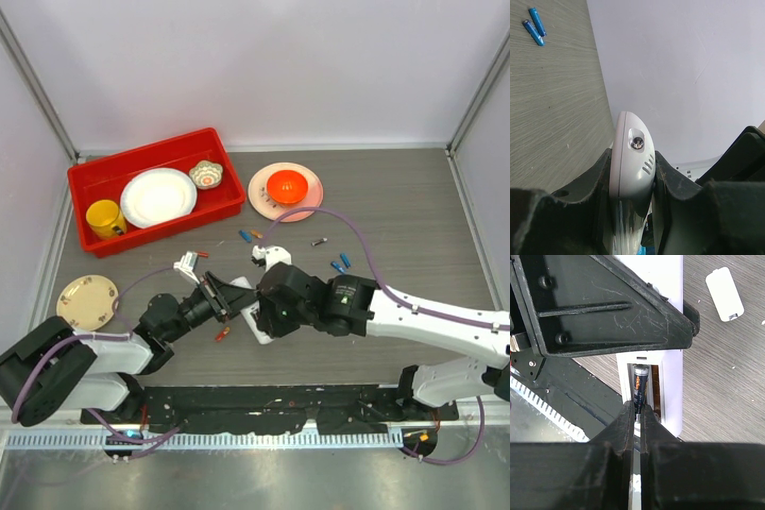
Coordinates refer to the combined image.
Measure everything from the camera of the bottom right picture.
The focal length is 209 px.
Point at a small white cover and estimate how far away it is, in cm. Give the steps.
Location: (725, 294)
Opposite edges: (715, 270), (734, 318)
Apparent span = √((734 − 715)² + (318 − 270)²) = 52 px
Real span ≈ 6.2 cm
Depth = focal length × real span / apparent span = 209 × 6.2 / 52 = 24.9 cm
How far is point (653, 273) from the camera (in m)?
0.106
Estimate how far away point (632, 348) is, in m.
0.113
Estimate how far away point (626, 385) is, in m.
0.142
